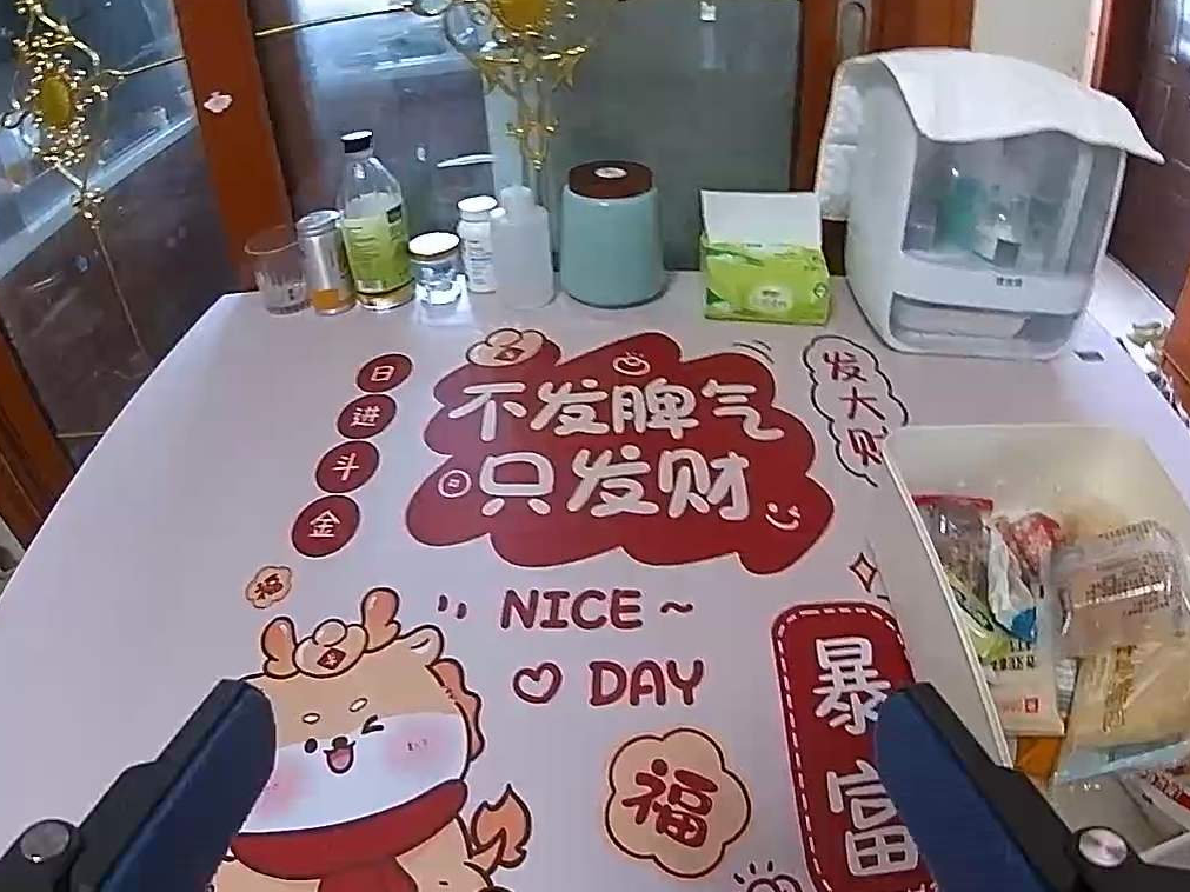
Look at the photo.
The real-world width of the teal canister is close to 0.102 meters.
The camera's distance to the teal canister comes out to 0.670 meters.
